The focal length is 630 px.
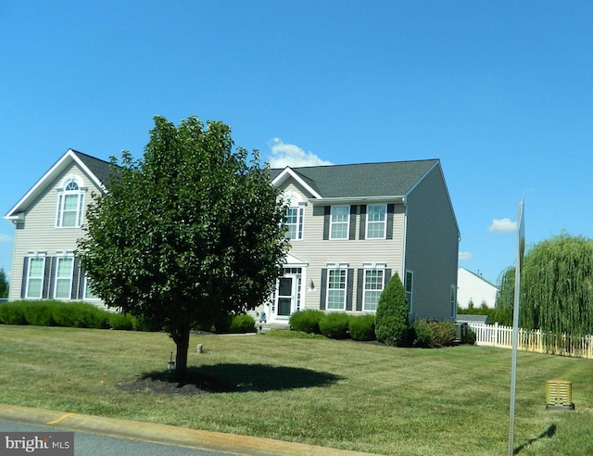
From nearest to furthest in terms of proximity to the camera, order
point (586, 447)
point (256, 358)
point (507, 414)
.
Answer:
point (586, 447), point (507, 414), point (256, 358)

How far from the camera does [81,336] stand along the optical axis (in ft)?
67.9

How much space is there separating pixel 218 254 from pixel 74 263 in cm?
2065

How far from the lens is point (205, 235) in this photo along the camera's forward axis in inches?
452

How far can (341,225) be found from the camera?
92.5 feet

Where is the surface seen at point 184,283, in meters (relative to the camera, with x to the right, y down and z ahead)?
(-2.05, 1.01, 11.54)

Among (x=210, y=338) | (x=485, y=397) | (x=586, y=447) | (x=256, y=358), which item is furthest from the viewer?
(x=210, y=338)

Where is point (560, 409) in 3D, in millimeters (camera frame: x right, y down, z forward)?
(4829, 3318, 11492)

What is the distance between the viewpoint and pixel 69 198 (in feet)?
101

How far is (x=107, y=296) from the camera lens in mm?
12016

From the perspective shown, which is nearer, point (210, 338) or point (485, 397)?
point (485, 397)

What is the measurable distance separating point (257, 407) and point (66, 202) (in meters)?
23.5

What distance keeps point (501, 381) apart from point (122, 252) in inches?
392

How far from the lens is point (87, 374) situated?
1316 cm

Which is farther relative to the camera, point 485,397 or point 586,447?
point 485,397

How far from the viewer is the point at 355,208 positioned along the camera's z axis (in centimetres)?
2789

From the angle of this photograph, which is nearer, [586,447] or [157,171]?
[586,447]

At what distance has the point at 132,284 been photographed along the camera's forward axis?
11.6 meters

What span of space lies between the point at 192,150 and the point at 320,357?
8.29m

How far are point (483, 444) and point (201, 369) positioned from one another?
25.3 ft

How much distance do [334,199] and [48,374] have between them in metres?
17.0

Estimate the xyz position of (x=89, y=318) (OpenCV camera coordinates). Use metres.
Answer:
(-8.85, 3.86, 26.81)

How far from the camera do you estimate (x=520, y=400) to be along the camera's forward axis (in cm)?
1264
